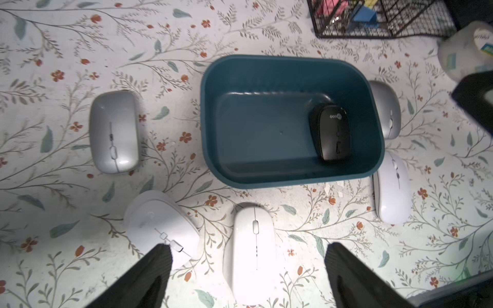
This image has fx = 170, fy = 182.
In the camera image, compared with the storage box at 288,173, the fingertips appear lower.
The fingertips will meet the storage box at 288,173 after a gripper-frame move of 0.065 m right, 0.058 m down and 0.163 m forward.
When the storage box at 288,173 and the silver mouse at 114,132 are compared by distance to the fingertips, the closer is the storage box.
